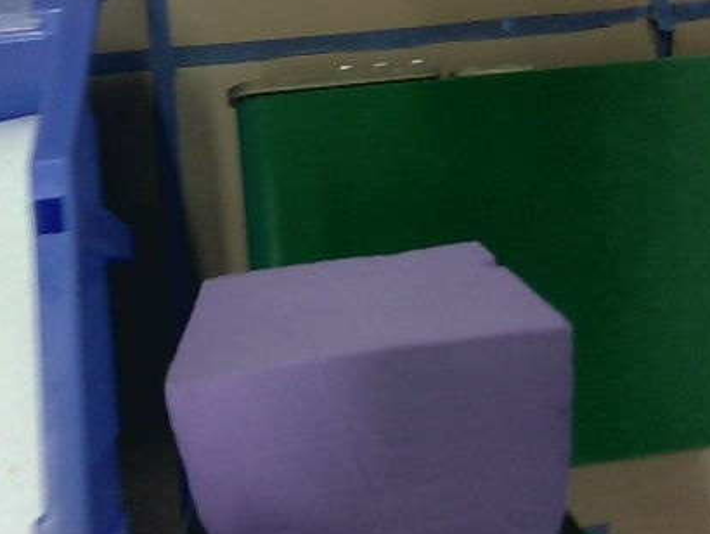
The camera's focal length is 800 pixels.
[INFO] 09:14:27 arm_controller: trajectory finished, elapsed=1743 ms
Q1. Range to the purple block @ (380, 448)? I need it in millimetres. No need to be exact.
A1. Roughly 123 mm.

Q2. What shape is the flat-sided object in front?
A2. It is a rectangular block.

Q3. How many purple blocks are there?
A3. There is one purple block.

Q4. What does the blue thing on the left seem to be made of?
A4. It seems to be made of plastic.

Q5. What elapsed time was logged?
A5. The logged elapsed time was 1743 ms.

